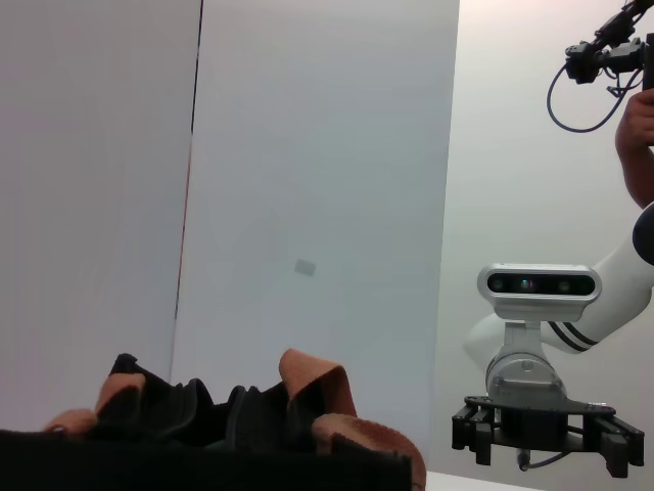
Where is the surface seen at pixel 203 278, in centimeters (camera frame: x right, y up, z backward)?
(-18.2, -4.8, -97.3)

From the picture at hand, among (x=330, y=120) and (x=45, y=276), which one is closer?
(x=45, y=276)

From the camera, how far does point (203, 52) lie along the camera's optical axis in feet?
3.239

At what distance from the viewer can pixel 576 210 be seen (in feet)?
4.859

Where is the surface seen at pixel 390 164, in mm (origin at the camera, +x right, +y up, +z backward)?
(107, 127, -941)

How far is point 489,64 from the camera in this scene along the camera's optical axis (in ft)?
5.033

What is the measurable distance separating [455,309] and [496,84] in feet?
1.842

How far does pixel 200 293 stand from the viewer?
973mm

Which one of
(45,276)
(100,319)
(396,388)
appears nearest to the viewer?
(45,276)

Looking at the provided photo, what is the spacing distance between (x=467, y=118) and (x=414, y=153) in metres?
0.674

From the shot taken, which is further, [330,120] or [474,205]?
[474,205]

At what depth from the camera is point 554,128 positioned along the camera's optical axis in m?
1.498

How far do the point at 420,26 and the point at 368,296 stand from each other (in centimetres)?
41.4

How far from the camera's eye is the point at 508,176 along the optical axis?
1.523 metres

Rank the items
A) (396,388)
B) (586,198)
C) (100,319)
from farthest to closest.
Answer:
(586,198) → (396,388) → (100,319)

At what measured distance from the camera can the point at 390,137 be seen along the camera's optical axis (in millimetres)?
943

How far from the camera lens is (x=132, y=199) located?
0.850 m

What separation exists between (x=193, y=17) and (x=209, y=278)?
1.320 ft

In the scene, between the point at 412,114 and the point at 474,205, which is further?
the point at 474,205

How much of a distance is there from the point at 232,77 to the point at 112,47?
0.233 meters

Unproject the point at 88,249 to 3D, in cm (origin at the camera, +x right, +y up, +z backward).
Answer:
(-28.3, -0.1, -76.4)

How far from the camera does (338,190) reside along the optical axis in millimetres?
950

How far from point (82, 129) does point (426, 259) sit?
0.502 metres
